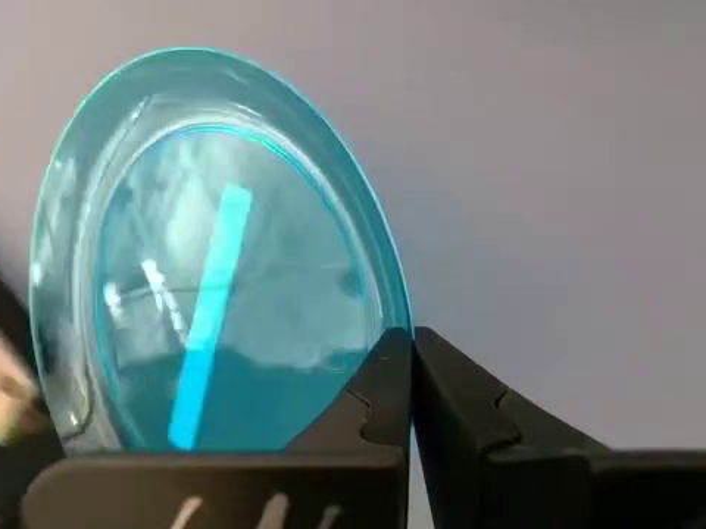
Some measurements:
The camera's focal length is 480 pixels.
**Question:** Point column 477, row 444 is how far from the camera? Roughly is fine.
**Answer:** 6 centimeters

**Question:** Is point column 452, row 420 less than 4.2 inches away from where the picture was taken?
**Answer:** yes

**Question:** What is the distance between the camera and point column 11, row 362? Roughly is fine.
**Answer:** 22 centimeters

